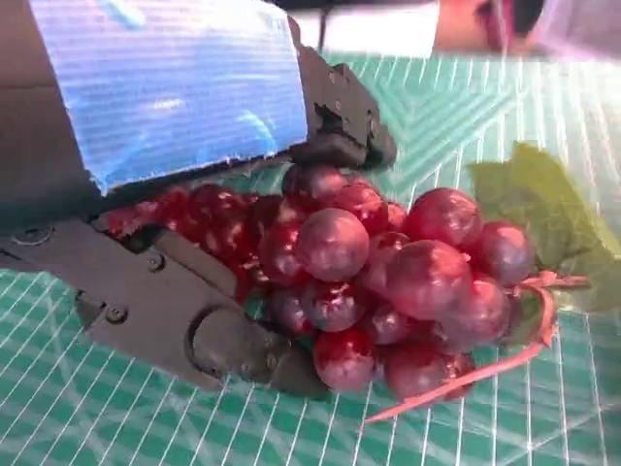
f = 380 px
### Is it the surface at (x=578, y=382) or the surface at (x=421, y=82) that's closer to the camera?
surface at (x=578, y=382)

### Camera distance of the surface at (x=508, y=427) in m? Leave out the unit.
0.113

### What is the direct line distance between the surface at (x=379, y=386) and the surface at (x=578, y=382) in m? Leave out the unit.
0.062

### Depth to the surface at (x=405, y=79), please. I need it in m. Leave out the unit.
0.244

